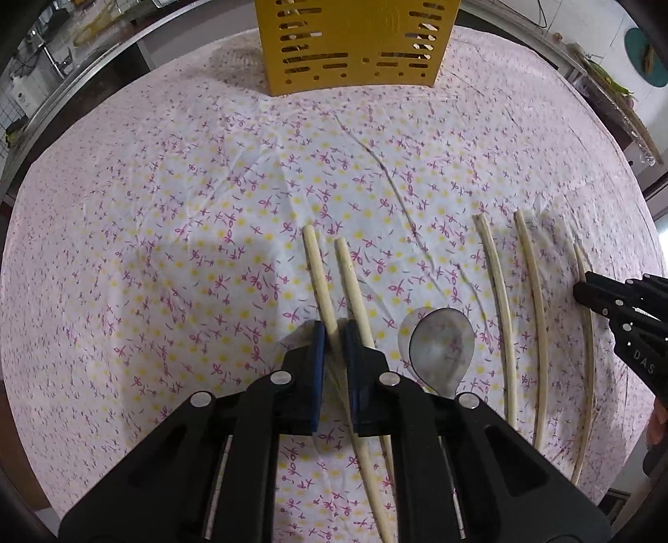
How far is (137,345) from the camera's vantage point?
0.376 feet

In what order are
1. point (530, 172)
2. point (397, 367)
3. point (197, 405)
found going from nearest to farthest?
point (197, 405), point (397, 367), point (530, 172)

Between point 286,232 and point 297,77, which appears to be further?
point 297,77

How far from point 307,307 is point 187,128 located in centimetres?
17.0

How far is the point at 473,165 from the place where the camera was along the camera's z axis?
15.8cm

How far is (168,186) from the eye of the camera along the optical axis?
145 millimetres

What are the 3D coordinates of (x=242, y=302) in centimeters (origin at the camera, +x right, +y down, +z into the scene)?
(-4.7, 1.8, 12.7)

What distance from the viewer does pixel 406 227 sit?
0.140 m

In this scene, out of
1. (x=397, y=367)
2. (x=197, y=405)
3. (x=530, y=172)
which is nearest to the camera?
(x=197, y=405)

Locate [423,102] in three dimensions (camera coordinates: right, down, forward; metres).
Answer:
(0.076, -0.139, 0.176)

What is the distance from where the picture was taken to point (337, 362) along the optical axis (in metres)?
0.120

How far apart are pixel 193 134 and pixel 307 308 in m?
0.157

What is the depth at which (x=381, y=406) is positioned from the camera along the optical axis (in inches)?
2.79

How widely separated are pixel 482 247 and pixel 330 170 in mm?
104

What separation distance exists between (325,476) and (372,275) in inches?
4.40

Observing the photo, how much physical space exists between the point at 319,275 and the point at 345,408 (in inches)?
2.72

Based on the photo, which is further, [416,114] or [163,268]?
[416,114]

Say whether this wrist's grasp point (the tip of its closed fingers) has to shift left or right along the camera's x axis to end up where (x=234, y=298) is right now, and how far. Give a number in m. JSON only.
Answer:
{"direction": "left", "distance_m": 0.051}

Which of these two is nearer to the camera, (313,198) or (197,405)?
(197,405)

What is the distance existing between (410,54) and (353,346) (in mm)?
222

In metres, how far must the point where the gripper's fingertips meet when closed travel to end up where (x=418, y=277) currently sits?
0.054

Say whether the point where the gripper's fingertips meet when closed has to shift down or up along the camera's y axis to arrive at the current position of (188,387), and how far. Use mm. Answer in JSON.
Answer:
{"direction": "down", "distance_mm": 30}

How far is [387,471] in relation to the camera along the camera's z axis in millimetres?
102

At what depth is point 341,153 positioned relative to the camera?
154 millimetres

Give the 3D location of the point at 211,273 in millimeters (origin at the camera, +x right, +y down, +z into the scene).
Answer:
(-67, 4, 130)

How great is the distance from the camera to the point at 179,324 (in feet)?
0.397

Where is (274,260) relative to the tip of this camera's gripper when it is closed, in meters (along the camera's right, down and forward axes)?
(-0.031, -0.038, 0.003)
